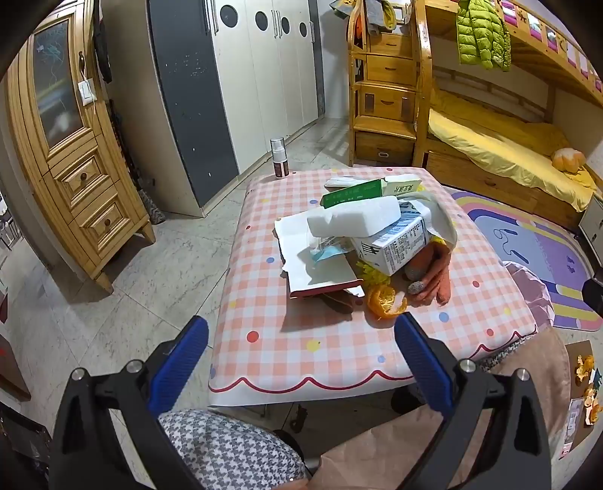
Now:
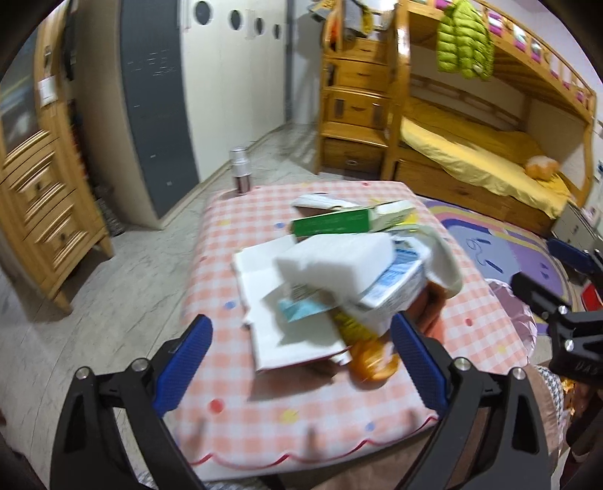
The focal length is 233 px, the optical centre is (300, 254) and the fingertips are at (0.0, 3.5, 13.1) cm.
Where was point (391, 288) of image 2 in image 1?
[396, 235]
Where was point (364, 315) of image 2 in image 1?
[376, 259]
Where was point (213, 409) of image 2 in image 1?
[250, 339]
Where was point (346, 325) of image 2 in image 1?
[363, 270]
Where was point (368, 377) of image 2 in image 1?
[381, 315]
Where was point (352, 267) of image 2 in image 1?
[363, 214]
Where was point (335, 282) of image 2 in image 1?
[351, 230]
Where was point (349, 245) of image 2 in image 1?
[363, 204]
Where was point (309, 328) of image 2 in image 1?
[332, 269]
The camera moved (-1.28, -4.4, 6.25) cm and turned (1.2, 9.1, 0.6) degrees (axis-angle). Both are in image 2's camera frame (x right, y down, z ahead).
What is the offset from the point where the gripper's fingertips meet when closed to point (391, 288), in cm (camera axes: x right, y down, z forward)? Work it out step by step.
Match in image 1: (396, 235)
Lens distortion: too large to triangulate
Estimated depth ≈ 17.9 cm
Right of the camera ≈ 7.4 cm
Down from the camera ≈ 2.8 cm
From the fingertips = (right, down, depth) - fingertips = (7.4, 2.8, 17.9) - (0.0, 3.5, 13.1) = (7.4, -0.7, 4.8) cm
If I closed now, would that point be between the fingertips? no
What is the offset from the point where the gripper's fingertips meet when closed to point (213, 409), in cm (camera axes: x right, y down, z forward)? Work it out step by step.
Match in image 1: (250, 339)
Lens distortion: too large to triangulate
Estimated depth ≈ 17.6 cm
Right of the camera ≈ -8.4 cm
Down from the camera ≈ 14.9 cm
From the fingertips = (right, down, depth) - fingertips = (-8.4, 14.9, 17.6) - (0.0, 3.5, 13.1) = (-8.4, 11.4, 4.5) cm
If I closed now, would that point be between the fingertips? no
